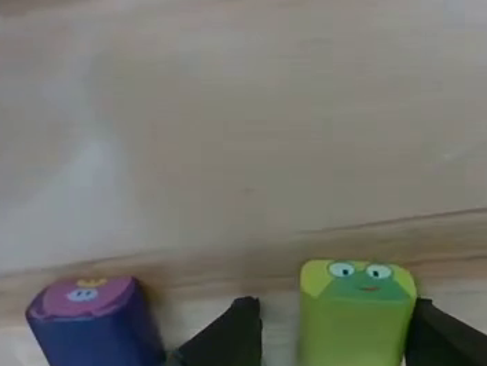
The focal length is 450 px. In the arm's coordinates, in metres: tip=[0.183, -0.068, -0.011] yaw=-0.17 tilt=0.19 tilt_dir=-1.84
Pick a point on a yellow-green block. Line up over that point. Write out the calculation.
Yellow-green block: at (351, 337)
Spot straight below the gripper: (333, 317)
Error right in the picture ≈ 0.003 m
Error up in the picture ≈ 0.005 m, after correcting for the viewing angle (in raw pixels, the point is below the landing spot)
Picture right, in the arm's axes = (cos(yaw), sin(yaw)) = (cos(-0.17), sin(-0.17)) = (0.986, -0.169)
Picture up, in the arm's axes = (-sin(yaw), cos(yaw)) = (0.169, 0.986)
Move = error right · picture right + error up · picture up = 0.003 · (0.986, -0.169) + 0.005 · (0.169, 0.986) = (0.004, 0.004) m
New position = tip + move = (0.183, -0.068) + (0.004, 0.004) = (0.187, -0.064) m
Distance to move = √(0.004² + 0.004²) = 0.006 m
Lined up already (within 0.02 m)? 0.006 < 0.02, so yes
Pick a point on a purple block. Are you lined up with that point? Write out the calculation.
Purple block: at (95, 330)
Spot straight below the gripper: (333, 317)
Error right in the picture ≈ -0.054 m
Error up in the picture ≈ 0.004 m
Picture right, in the arm's axes = (cos(yaw), sin(yaw)) = (cos(-0.17), sin(-0.17)) = (0.986, -0.169)
Picture up, in the arm's axes = (-sin(yaw), cos(yaw)) = (0.169, 0.986)
Move = error right · picture right + error up · picture up = -0.054 · (0.986, -0.169) + 0.004 · (0.169, 0.986) = (-0.053, 0.013) m
New position = tip + move = (0.183, -0.068) + (-0.053, 0.013) = (0.130, -0.055) m
Distance to move = √((-0.053)² + 0.013²) = 0.055 m
Lined up (within 0.02 m)? 0.055 ≥ 0.02, so no
